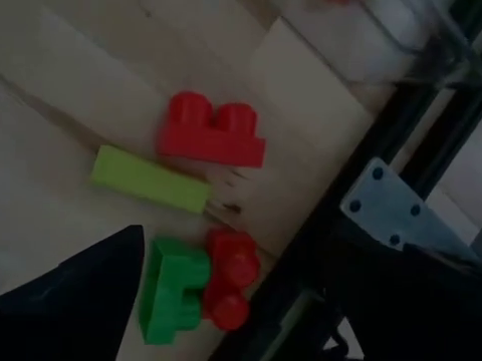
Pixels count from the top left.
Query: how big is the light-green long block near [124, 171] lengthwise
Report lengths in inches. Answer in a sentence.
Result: From one end to the other, the light-green long block near [124, 171] is roughly 3 inches.
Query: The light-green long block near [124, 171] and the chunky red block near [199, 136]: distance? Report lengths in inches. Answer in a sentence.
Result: A straight line from the light-green long block near [124, 171] to the chunky red block near [199, 136] would be 2 inches long.
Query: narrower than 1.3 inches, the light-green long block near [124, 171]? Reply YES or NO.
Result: YES
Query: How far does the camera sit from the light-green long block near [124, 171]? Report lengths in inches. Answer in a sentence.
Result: The distance from the camera to the light-green long block near [124, 171] comes out to 8 inches.
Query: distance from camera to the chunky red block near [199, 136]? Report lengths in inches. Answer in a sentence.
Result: The camera depth at the chunky red block near [199, 136] is 8 inches.
